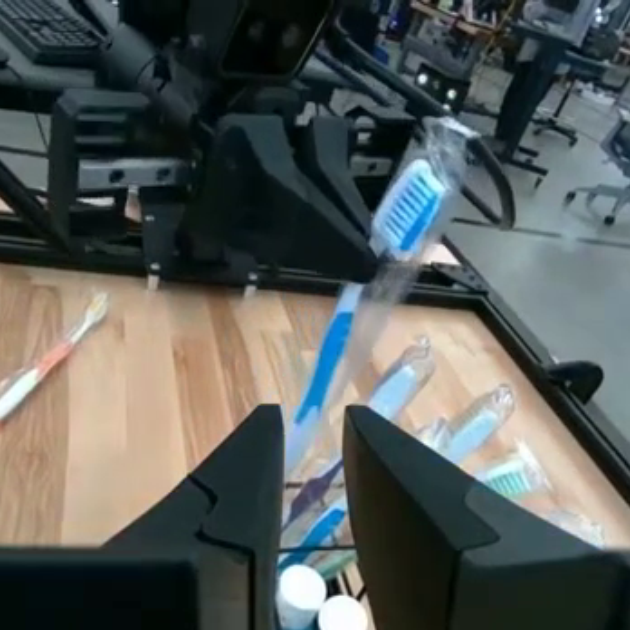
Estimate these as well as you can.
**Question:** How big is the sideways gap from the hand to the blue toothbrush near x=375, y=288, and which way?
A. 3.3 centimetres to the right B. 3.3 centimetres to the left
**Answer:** A

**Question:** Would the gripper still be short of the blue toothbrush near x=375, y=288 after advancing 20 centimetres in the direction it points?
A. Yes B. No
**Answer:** B

